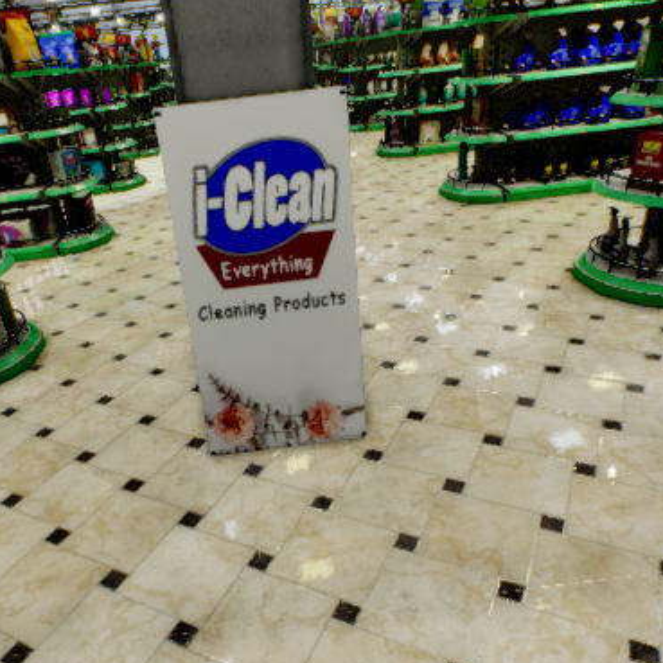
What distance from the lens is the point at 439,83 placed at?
11.0 meters

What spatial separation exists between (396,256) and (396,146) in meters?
5.74

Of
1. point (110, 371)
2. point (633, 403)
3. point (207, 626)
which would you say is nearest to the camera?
point (207, 626)

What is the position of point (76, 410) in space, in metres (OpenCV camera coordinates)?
(-1.64, 0.52, 3.50)

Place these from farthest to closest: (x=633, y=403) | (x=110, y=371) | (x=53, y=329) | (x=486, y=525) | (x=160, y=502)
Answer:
1. (x=53, y=329)
2. (x=110, y=371)
3. (x=633, y=403)
4. (x=160, y=502)
5. (x=486, y=525)

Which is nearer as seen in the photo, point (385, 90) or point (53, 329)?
point (53, 329)

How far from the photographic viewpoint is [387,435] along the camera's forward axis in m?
3.12

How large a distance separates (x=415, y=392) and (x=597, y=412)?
3.17 feet

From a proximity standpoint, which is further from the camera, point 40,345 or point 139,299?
point 139,299

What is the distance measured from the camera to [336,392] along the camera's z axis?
9.92ft

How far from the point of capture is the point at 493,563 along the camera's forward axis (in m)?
2.29

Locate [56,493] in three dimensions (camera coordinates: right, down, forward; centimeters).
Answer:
(-142, 84, 276)

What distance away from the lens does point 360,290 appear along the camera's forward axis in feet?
16.8

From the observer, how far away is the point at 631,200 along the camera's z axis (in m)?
4.37

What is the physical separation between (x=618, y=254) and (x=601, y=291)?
319 millimetres

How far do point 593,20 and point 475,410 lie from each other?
6.06 m

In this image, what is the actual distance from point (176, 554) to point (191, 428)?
994 millimetres

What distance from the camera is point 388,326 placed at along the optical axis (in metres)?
4.40

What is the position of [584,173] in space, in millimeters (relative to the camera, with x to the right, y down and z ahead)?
(2958, -1812, 7505)

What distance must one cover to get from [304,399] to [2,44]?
6046 mm

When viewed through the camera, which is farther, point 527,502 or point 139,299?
point 139,299

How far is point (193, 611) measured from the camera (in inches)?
82.0

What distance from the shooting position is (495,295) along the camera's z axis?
4.82 m
